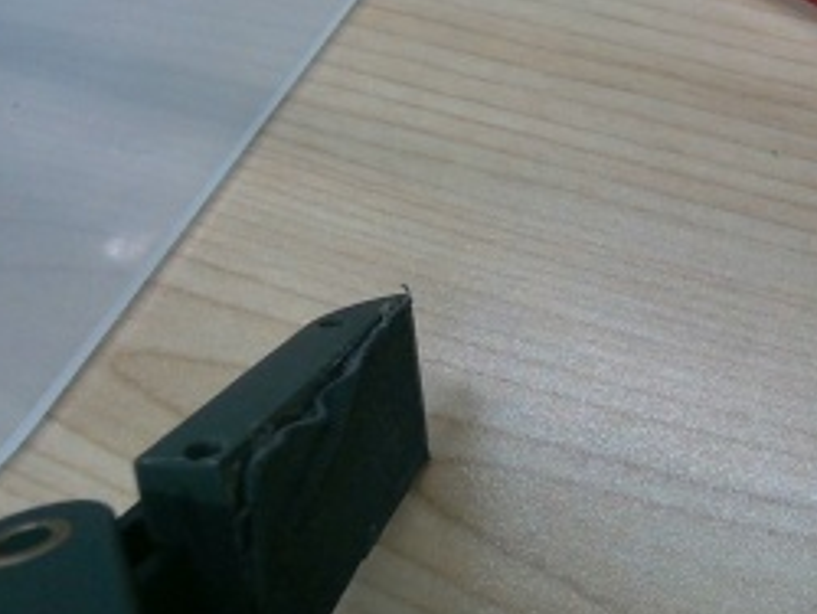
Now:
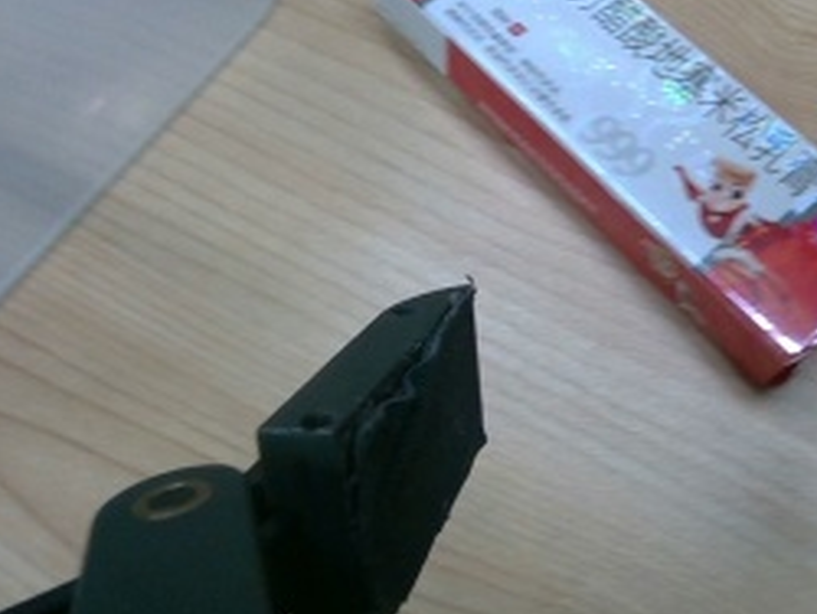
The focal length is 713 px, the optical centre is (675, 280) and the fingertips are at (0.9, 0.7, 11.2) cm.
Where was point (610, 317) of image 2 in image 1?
out of view
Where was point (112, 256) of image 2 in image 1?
[315, 162]
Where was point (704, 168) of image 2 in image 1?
out of view
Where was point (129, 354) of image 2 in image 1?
[360, 269]
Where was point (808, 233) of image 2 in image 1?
out of view
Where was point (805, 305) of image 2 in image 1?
out of view
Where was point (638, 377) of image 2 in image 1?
out of view
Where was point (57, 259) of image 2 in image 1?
[247, 175]
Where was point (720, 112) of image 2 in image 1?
out of view
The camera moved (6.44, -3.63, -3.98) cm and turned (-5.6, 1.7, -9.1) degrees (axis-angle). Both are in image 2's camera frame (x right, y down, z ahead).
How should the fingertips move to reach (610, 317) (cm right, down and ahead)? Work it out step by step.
Same point in image 1: out of view, so can't triangulate
Estimated depth ~ 16.1 cm
Right of the camera = (x - centre x) * depth / focal length = (610 - 675) * 16.1 / 713 = -1.5 cm
Down from the camera = (y - centre y) * depth / focal length = (317 - 280) * 16.1 / 713 = 0.8 cm
Offset = (right, down, depth) - fingertips = (-1.5, 0.8, 16.1) - (0.9, 0.7, 11.2) = (-2.4, 0.1, 4.9) cm
Between the fingers? no
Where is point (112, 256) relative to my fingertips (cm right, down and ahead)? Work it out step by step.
Same point in image 1: (315, 162)
Lens distortion: small
With the camera's turn undone = (315, 162) rotated by (5.6, -1.7, 9.1) degrees = (308, 27)
Shift in y = 27 - 256 = -229 px
Pixels from centre = 27 - 280 = -253 px
Depth = (focal length * move down - pixels from centre * move ahead) / shift = (713 * (-3.63) - (-253) * (-3.98)) / (-229) = (-2588.19 - 1006.94) / (-229) = -3595.13 / (-229) = 15.7 cm
Right of the camera = (x - centre x) * depth / focal length = (112 - 675) * 15.7 / 713 = -12.4 cm
Down from the camera = (y - centre y) * depth / focal length = (256 - 280) * 15.7 / 713 = -0.5 cm
Offset = (right, down, depth) - fingertips = (-12.4, -0.5, 15.7) - (0.9, 0.7, 11.2) = (-13.3, -1.2, 4.5) cm
Between the fingers? no
